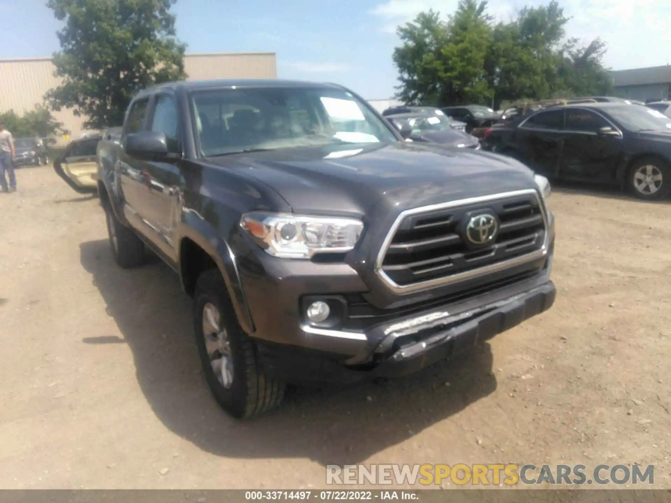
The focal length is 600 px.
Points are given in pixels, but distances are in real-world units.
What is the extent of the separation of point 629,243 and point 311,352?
5186mm

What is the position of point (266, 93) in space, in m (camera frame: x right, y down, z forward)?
(-0.50, -1.15, 4.33)

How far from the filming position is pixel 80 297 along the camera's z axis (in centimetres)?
600

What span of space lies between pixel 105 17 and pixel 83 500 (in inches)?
1181

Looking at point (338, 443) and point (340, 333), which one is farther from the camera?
point (338, 443)

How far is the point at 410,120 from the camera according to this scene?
1377 cm

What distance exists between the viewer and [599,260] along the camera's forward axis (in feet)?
20.1

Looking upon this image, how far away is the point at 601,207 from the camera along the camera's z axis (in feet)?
28.6

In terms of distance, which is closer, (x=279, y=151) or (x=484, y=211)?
(x=484, y=211)

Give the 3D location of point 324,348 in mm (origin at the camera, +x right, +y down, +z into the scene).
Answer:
(-53, 452, 2783)

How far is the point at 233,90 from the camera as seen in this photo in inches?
168

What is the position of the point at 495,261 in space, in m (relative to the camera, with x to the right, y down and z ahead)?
(0.85, 0.05, 3.16)

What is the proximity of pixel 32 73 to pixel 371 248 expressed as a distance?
154 ft

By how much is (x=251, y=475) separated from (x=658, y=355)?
279 cm

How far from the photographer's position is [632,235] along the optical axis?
7.04m

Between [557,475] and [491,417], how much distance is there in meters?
0.56

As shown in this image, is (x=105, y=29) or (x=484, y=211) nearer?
(x=484, y=211)

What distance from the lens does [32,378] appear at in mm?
4250

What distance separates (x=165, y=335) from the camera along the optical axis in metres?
4.84

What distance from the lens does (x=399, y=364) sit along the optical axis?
9.14ft

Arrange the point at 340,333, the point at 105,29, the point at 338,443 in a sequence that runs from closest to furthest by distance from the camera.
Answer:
the point at 340,333 < the point at 338,443 < the point at 105,29

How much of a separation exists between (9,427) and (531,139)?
9716mm

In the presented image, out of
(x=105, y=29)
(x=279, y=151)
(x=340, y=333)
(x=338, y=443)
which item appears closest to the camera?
(x=340, y=333)
